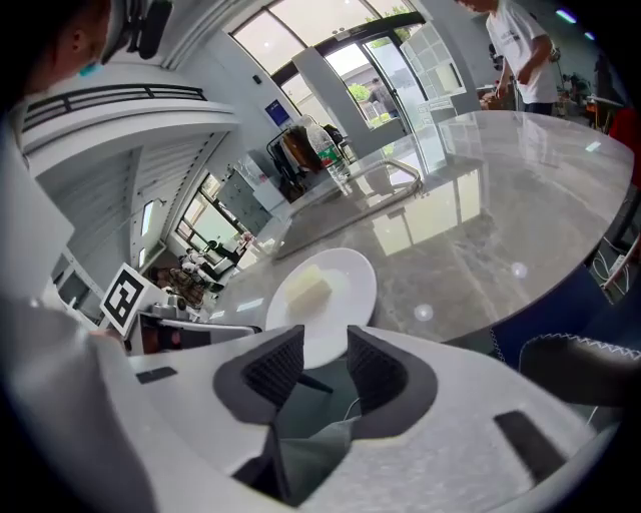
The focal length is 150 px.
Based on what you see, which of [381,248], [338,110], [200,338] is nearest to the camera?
[200,338]

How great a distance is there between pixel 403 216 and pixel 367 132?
1735mm

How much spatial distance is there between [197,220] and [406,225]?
560.2cm

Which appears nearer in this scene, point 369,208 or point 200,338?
point 200,338

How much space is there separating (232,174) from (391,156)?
10.717 feet

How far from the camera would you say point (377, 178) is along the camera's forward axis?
331mm

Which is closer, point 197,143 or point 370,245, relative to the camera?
point 370,245

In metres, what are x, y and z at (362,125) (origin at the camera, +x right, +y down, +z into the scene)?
(0.418, -1.332, 1.320)

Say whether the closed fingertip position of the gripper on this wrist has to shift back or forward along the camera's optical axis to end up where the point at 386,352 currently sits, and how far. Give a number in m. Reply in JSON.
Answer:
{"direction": "back", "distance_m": 0.042}

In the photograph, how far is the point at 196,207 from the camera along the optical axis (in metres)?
3.680

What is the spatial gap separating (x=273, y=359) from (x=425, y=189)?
277 mm

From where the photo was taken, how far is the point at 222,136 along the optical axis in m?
2.387

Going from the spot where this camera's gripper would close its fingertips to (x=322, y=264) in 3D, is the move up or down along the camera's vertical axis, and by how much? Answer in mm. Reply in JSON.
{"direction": "up", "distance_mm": 33}

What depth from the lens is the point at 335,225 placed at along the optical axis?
0.288 metres

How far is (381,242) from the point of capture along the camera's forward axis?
0.186m

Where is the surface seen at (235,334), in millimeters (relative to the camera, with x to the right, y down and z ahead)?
(-93, 90, 136)

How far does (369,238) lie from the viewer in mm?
206

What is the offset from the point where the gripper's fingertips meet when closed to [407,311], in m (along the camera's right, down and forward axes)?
(0.078, -0.001, 0.007)

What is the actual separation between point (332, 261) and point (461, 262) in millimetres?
149

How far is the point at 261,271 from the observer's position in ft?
1.148

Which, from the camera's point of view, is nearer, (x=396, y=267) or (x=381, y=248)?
(x=396, y=267)

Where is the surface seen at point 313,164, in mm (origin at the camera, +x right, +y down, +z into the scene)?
(-167, -1579, 2576)

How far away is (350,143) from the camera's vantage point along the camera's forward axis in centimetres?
164.2

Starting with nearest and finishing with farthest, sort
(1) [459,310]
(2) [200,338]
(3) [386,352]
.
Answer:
(3) [386,352], (1) [459,310], (2) [200,338]

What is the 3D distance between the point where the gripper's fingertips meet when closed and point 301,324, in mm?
70

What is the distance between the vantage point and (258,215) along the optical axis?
3.181 m

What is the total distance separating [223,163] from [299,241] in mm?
3840
